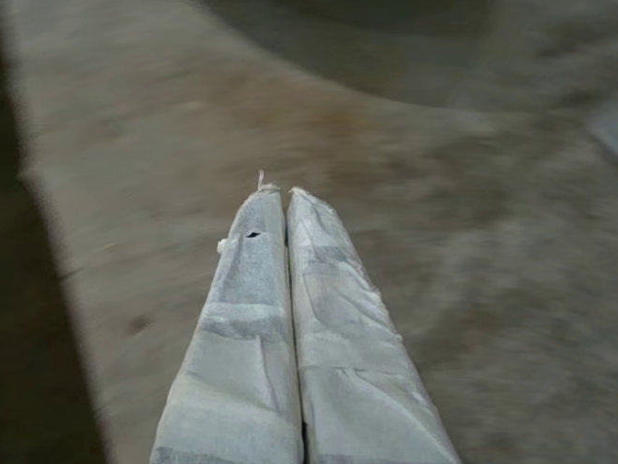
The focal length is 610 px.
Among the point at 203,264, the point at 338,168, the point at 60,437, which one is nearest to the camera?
the point at 60,437

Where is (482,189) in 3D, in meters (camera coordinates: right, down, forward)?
(0.236, -0.059, 0.891)

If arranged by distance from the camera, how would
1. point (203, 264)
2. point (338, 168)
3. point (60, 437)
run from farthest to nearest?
point (338, 168)
point (203, 264)
point (60, 437)

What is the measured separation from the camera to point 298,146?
0.879 meters

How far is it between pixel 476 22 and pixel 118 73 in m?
0.592

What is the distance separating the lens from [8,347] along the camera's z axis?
0.675 m

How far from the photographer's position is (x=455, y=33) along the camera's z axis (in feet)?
3.411

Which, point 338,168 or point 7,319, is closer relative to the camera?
point 7,319

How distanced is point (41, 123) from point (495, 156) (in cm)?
65.1

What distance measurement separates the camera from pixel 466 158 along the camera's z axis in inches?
35.94

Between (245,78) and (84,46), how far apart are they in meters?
0.256

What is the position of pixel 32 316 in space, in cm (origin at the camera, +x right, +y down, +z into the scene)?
(-33.3, 10.2, 69.7)

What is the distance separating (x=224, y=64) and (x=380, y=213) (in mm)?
336

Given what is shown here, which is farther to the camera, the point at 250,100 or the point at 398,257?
the point at 250,100

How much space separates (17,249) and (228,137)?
32.7 centimetres

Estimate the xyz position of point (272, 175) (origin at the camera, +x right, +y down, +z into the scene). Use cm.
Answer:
(-5.2, -7.5, 83.0)

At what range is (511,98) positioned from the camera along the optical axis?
98.3cm

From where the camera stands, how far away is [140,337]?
70.7 cm

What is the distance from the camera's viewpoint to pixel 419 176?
0.884m

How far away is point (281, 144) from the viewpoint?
87.7 cm

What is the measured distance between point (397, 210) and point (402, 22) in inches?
14.44

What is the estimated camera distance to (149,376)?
2.252 ft
